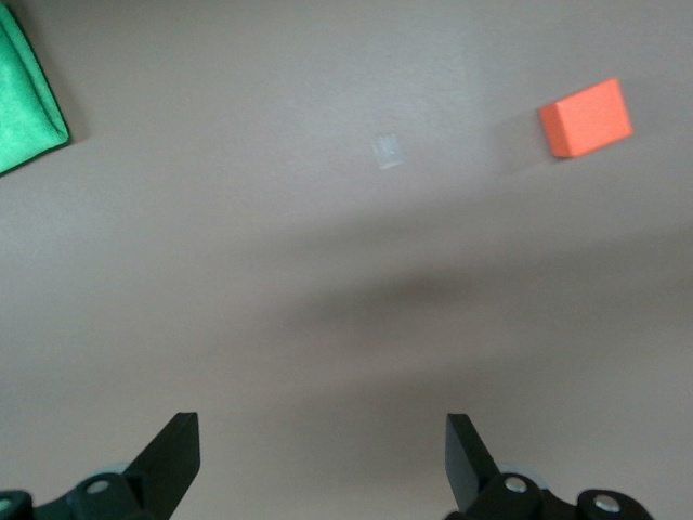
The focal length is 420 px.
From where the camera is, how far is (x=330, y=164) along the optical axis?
1.400 feet

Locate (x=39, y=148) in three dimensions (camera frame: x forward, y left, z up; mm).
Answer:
(440, 328, 123)

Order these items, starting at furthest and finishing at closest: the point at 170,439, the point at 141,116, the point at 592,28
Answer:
the point at 141,116, the point at 592,28, the point at 170,439

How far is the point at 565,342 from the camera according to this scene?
0.45 metres

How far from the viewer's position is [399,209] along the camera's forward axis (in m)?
0.43

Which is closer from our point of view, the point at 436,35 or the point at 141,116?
the point at 436,35

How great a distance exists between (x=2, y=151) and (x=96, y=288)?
17.0cm

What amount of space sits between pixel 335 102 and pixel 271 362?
0.963 ft

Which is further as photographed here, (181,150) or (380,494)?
(380,494)

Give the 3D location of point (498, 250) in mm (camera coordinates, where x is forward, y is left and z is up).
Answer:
(430, -152, 14)

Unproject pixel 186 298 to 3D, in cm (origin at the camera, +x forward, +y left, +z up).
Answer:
(47.9, 18.7, -3.9)

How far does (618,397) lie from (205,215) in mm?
492

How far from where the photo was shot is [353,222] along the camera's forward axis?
1.439 feet

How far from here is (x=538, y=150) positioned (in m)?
0.40

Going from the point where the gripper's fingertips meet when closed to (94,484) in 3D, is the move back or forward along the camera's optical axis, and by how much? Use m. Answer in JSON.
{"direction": "back", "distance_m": 0.062}

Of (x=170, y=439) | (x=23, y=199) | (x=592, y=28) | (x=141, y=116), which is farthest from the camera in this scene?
(x=23, y=199)

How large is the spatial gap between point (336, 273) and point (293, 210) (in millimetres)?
80

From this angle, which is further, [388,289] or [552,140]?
[388,289]

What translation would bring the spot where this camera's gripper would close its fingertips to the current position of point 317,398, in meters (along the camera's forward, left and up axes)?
(0.328, 0.027, -0.094)

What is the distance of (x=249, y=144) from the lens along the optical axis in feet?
1.41

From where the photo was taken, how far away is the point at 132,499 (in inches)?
3.86

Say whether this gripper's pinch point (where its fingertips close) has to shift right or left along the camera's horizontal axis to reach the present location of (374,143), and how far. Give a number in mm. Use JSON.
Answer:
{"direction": "right", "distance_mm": 34}

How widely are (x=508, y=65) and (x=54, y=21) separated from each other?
45.2cm

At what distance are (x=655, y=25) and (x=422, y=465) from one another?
50.3 cm

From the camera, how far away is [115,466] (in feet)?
1.77

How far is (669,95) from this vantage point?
0.38 metres

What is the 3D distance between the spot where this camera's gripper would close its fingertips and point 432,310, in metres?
0.30
